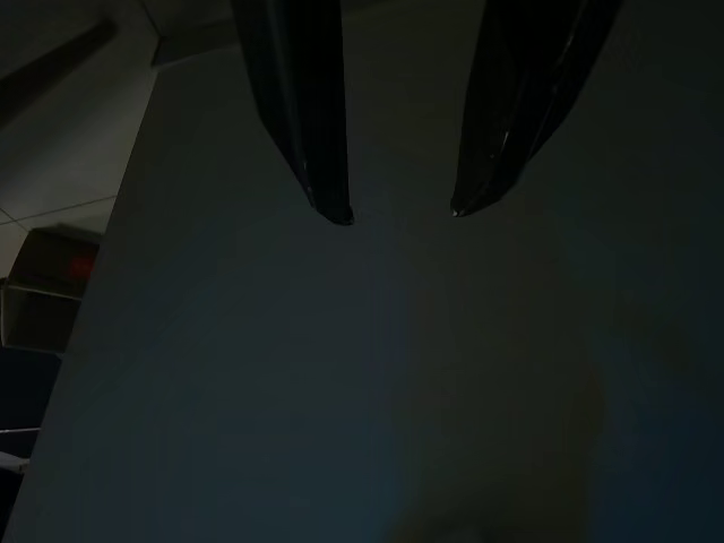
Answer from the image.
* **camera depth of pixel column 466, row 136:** 0.11 meters
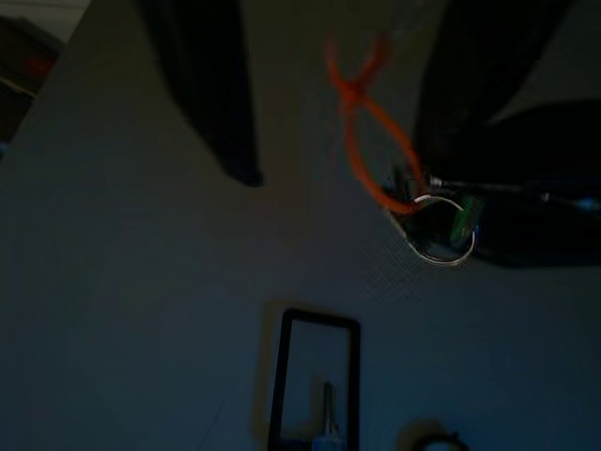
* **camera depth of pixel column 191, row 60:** 0.07 meters
